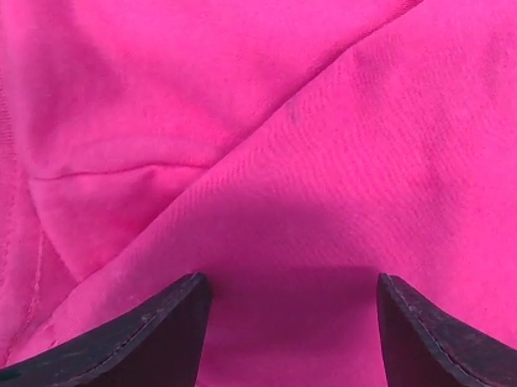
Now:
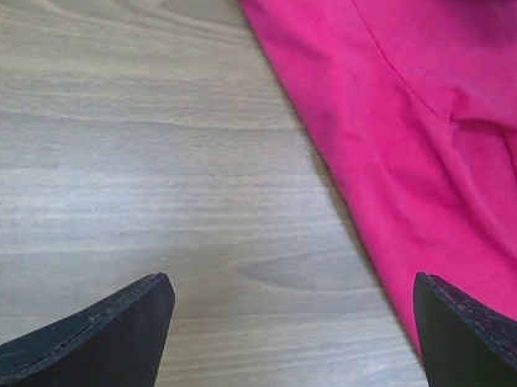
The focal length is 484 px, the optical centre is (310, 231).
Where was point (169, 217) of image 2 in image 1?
out of view
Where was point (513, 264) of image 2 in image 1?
out of view
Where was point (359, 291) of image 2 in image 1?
out of view
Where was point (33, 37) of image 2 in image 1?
out of view
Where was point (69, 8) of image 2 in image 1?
out of view
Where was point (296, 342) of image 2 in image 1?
out of view
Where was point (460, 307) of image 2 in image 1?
on the gripper
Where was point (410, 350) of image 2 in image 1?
out of view
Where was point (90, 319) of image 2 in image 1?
on the gripper
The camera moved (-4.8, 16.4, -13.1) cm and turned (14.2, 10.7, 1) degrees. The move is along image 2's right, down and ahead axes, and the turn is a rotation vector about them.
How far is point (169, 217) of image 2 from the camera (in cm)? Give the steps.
In image 1: out of view, so can't triangulate
Depth: about 25.6 cm
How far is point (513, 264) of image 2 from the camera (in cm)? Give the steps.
In image 1: out of view, so can't triangulate
Depth: about 31.3 cm
